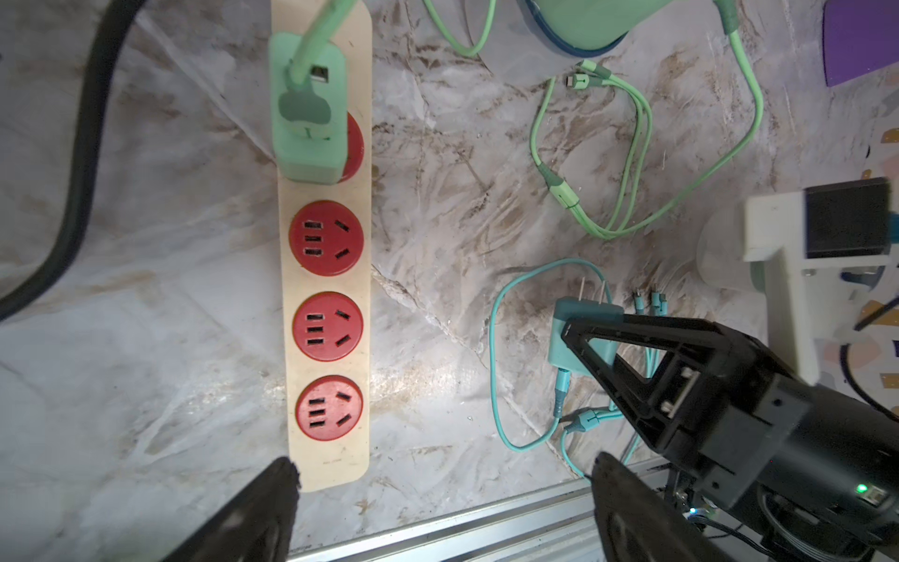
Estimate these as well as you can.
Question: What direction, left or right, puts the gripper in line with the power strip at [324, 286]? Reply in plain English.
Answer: The answer is left.

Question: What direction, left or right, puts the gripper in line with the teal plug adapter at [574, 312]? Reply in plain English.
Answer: The answer is right.

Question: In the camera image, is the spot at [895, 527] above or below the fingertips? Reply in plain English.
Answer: The spot at [895, 527] appears below the fingertips in the camera image.

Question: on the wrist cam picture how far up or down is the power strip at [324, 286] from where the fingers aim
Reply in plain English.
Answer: Target offset 0.6 inches up.

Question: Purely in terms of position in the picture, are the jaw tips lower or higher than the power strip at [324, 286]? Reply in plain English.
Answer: In the picture, the jaw tips appear lower than the power strip at [324, 286].

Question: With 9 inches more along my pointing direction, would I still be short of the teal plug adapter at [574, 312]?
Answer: No.

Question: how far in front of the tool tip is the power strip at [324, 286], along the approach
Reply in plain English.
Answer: I'd say 3.5 inches.

